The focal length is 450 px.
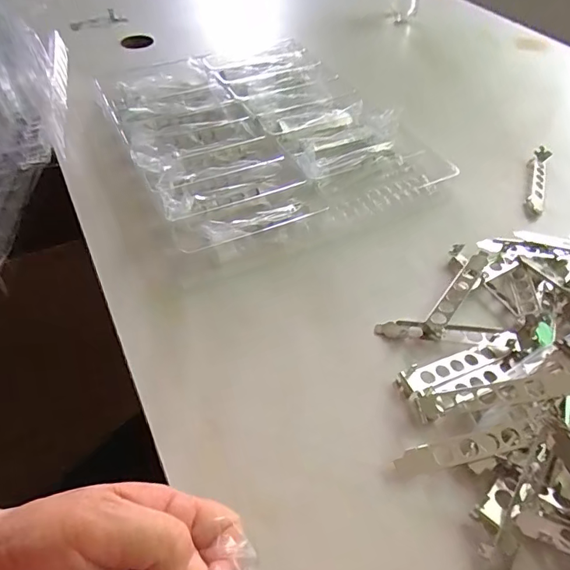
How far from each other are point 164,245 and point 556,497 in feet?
1.322

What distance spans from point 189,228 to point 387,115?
0.951 feet

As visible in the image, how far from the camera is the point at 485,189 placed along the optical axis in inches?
21.16

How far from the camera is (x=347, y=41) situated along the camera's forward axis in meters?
0.865

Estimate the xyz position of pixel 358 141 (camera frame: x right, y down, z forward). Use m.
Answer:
(0.090, -0.176, 0.553)

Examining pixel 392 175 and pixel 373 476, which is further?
pixel 392 175

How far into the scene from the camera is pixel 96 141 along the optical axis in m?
0.624

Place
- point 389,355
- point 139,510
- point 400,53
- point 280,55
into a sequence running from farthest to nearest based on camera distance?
point 400,53
point 280,55
point 389,355
point 139,510

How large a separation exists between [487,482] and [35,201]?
60.6 cm

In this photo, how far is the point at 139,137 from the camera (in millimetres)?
561

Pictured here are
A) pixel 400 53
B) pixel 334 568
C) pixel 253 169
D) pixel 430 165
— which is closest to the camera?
pixel 334 568

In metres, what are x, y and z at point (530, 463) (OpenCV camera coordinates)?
(0.173, 0.125, 0.317)

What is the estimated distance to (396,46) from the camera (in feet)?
2.866

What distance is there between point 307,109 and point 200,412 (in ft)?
1.430

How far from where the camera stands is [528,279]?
16.86 inches

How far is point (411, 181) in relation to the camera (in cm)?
56.3

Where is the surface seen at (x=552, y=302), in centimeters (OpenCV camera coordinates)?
(24.9, 1.6, 42.0)

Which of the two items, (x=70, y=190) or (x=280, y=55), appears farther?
(x=280, y=55)

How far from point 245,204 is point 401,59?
1.926ft

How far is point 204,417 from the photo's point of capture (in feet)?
1.186

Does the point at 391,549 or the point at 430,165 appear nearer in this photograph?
the point at 391,549

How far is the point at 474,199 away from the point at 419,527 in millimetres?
366

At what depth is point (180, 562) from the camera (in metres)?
0.209
